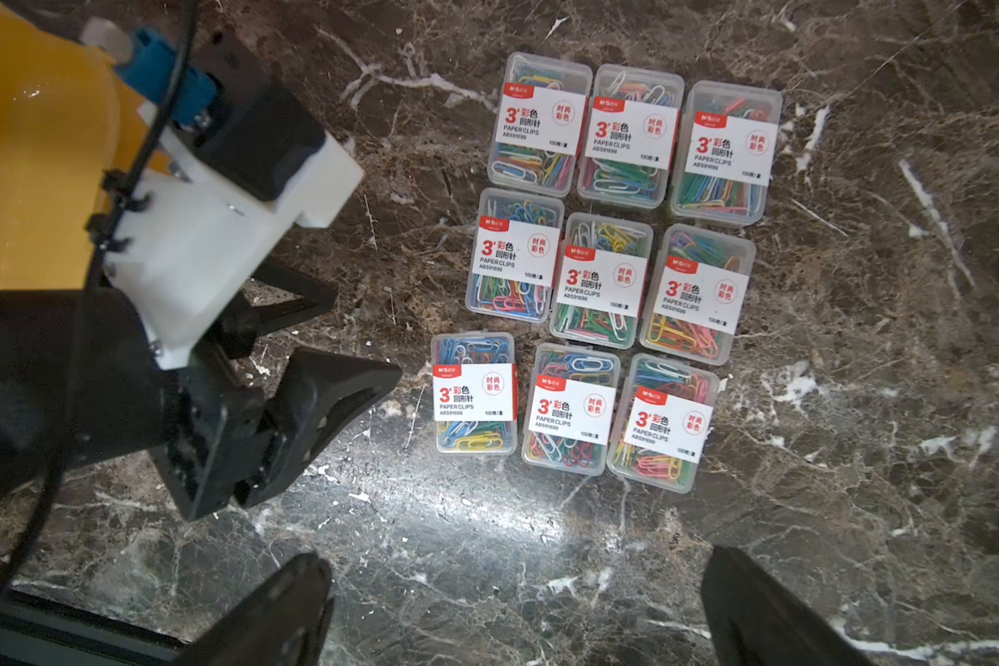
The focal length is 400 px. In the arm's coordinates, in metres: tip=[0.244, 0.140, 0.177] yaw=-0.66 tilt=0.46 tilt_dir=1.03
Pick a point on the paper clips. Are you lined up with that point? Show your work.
Paper clips: pixel (603, 280)
Where the gripper would land: (532, 432)
Error right in the image: about 0.041 m
Error up in the image: about 0.085 m
Image right, in the arm's axes = (cos(yaw), sin(yaw)) = (cos(-0.66), sin(-0.66)) = (0.790, -0.613)
Image up, in the arm's axes = (-sin(yaw), cos(yaw)) = (0.613, 0.790)
Move = error right * image right + error up * image up = 0.041 * (0.790, -0.613) + 0.085 * (0.613, 0.790) = (0.084, 0.042) m
Goal = tip + move = (0.244, 0.140) + (0.084, 0.042) = (0.328, 0.182) m
Distance to move = sqrt(0.084^2 + 0.042^2) = 0.094 m
Lined up (within 0.02 m)? 0.094 >= 0.02, so no
